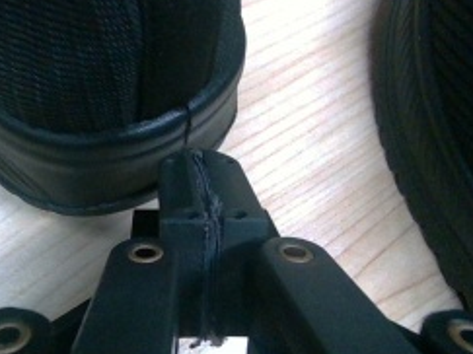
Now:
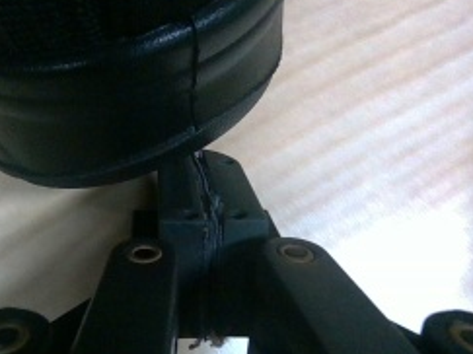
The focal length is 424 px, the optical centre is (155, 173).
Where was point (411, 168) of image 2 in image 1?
[269, 58]
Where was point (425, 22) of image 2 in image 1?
out of view
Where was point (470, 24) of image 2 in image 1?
out of view
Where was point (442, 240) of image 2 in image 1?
[294, 107]
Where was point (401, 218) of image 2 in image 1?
[261, 93]
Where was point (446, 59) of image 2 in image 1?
out of view
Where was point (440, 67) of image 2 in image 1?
out of view
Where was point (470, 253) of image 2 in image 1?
[315, 117]
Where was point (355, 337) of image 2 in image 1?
on the gripper
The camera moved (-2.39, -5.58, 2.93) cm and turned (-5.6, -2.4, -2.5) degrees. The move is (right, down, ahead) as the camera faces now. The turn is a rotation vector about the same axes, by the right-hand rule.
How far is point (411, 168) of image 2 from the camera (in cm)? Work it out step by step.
Match in image 1: (269, 58)
Lens distortion: small
With the camera's turn undone = (269, 58) rotated by (5.6, 2.4, 2.5) degrees = (298, 16)
Disparity in y = 16 - 168 = -152 px
Pixels from centre = 16 - 173 = -157 px
Depth = (focal length * move down - pixels from centre * move ahead) / disparity = (424 * (-5.58) - (-157) * 2.93) / (-152) = (-2365.92 - (-460.01)) / (-152) = -1905.91 / (-152) = 12.5 cm
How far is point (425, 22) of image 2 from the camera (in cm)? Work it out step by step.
Match in image 1: out of view, so can't triangulate
Estimated depth ~ 13.8 cm
